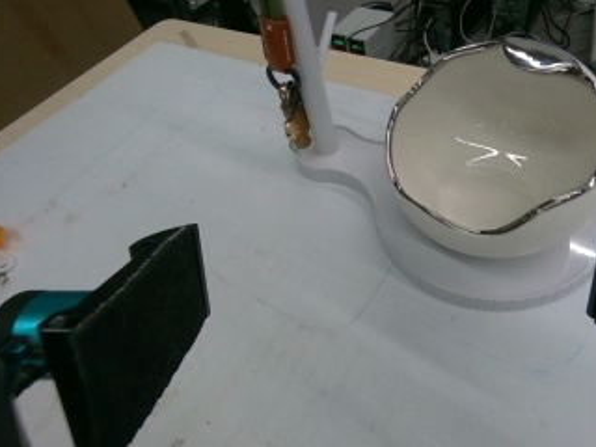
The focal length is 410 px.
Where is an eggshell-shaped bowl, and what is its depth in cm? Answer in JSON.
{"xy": [503, 133], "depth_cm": 28.5}
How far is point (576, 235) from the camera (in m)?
0.27
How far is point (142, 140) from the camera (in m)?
0.43
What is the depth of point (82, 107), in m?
0.49
